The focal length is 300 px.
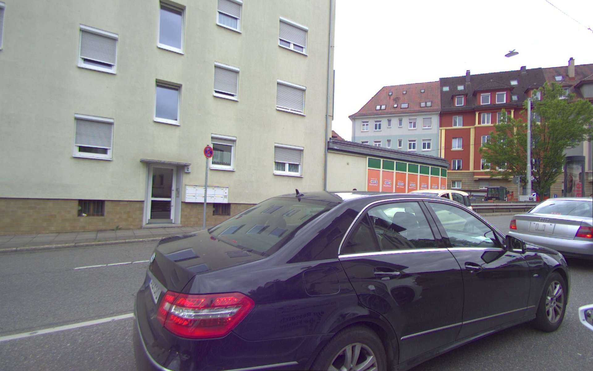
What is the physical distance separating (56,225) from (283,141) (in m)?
9.06

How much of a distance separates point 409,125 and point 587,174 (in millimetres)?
23963

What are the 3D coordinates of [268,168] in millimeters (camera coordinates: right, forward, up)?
(-1403, 13944, 843)

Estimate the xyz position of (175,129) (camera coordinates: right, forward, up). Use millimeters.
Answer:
(-4762, 11753, 2158)

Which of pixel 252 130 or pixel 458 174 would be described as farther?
pixel 458 174

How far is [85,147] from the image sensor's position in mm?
10478

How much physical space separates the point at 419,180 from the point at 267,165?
1115 cm

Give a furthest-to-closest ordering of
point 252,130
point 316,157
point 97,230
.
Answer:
point 316,157 → point 252,130 → point 97,230

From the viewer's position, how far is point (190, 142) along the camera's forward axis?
12055 mm

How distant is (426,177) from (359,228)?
18568 millimetres

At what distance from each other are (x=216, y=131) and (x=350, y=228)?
10157 millimetres

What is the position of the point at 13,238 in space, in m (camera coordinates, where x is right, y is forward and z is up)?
(-7.96, 8.49, -1.37)

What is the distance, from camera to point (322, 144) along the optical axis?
51.3 feet

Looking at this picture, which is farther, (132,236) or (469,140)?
(469,140)

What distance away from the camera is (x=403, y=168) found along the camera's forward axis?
19.2 m

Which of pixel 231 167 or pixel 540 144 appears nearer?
pixel 231 167

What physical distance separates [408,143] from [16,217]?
174 ft

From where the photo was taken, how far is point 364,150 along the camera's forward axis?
55.8 feet

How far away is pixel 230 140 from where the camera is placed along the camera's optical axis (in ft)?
43.0

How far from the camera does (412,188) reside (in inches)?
772

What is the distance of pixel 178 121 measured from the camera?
39.0 feet

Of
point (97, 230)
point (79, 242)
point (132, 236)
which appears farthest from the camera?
point (97, 230)

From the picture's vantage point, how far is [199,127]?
12.3 m
